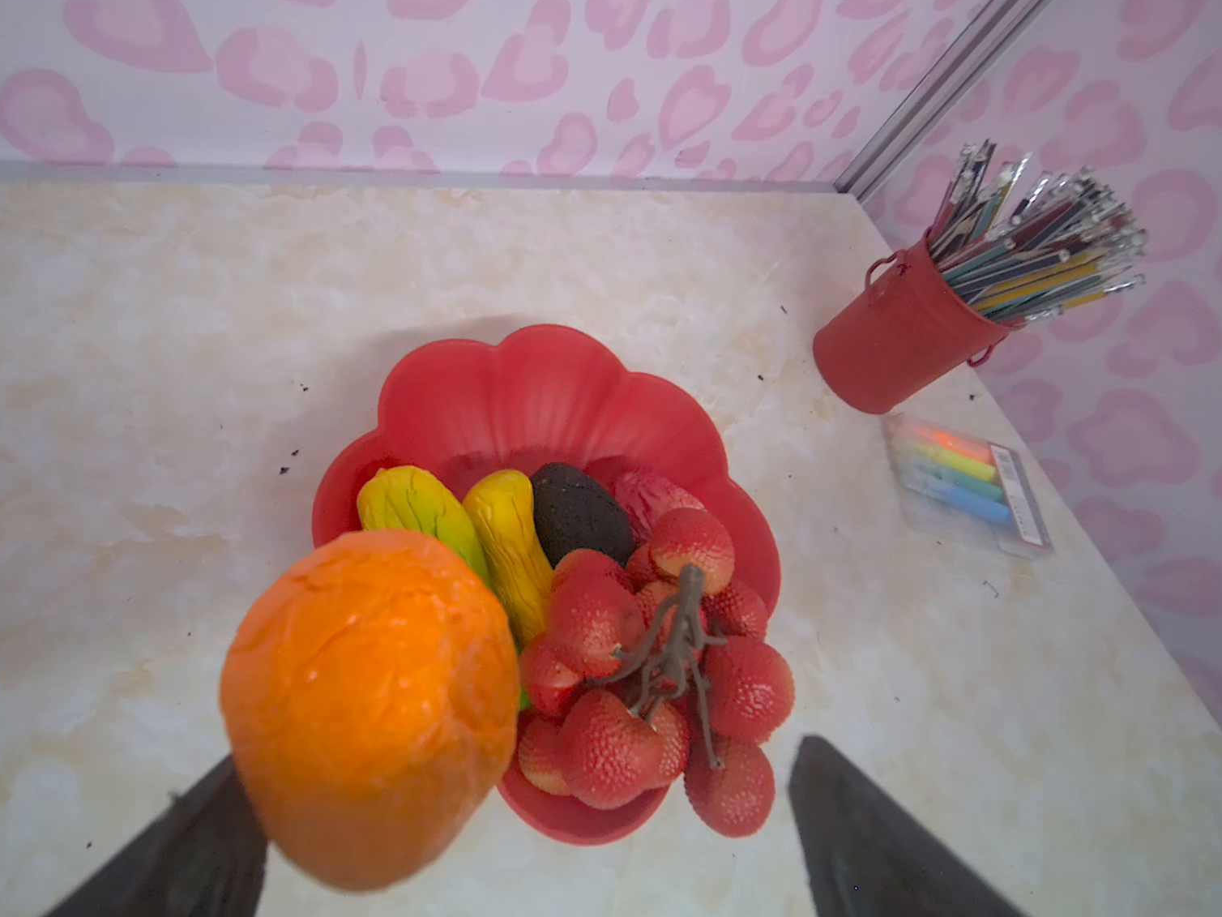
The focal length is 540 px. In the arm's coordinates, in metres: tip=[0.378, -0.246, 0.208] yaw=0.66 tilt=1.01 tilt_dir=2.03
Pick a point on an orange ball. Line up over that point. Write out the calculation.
Orange ball: pixel (369, 677)
Going straight down, the gripper lands at: (528, 769)
Gap right in the image: about -0.029 m
Gap up in the image: about 0.010 m
Image right, in the arm's axes = (cos(yaw), sin(yaw)) = (cos(0.66), sin(0.66)) = (0.790, 0.613)
Image up, in the arm's axes = (-sin(yaw), cos(yaw)) = (-0.613, 0.790)
Move = gap right * image right + gap up * image up = -0.029 * (0.790, 0.613) + 0.010 * (-0.613, 0.790) = (-0.029, -0.010) m
Target = tip + move = (0.378, -0.246) + (-0.029, -0.010) = (0.349, -0.256) m
Distance to move = sqrt((-0.029)^2 + (-0.010)^2) = 0.031 m
Already lined up (within 0.02 m)? 0.031 >= 0.02, so no
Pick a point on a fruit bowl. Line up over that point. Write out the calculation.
Fruit bowl: pixel (531, 400)
Going straight down, the gripper lands at: (528, 769)
Gap right in the image: about 0.058 m
Gap up in the image: about 0.197 m
Image right, in the arm's axes = (cos(yaw), sin(yaw)) = (cos(0.66), sin(0.66)) = (0.790, 0.613)
Image up, in the arm's axes = (-sin(yaw), cos(yaw)) = (-0.613, 0.790)
Move = gap right * image right + gap up * image up = 0.058 * (0.790, 0.613) + 0.197 * (-0.613, 0.790) = (-0.075, 0.191) m
Target = tip + move = (0.378, -0.246) + (-0.075, 0.191) = (0.303, -0.055) m
Distance to move = sqrt((-0.075)^2 + 0.191^2) = 0.205 m
Already lined up (within 0.02 m)? 0.205 >= 0.02, so no
